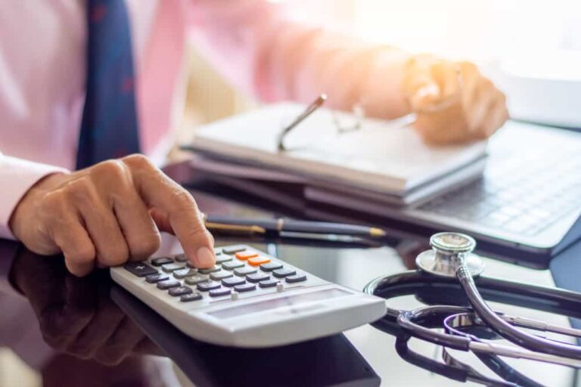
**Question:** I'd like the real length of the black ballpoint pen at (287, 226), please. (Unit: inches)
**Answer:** Best guess, 5 in.

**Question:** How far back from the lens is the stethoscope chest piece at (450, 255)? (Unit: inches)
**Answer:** Somewhere near 32 in.

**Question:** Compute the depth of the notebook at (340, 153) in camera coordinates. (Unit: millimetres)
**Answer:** 1046 mm.

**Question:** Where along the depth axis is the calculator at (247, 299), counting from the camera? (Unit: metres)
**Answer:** Approximately 0.72 m.

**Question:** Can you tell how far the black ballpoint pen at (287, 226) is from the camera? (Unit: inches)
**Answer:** It's 36 in away.

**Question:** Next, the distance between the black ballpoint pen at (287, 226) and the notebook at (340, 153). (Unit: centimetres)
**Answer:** It comes to 15 cm.

